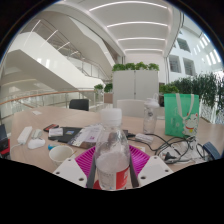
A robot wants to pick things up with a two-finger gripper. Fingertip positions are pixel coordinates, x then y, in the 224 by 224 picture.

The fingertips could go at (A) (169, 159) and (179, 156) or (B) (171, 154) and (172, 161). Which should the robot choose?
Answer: B

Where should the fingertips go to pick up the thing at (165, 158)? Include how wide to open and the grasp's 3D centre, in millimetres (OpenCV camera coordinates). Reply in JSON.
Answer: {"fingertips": [[165, 152], [166, 162]], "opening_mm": 66, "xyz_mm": [200, 171, 246]}

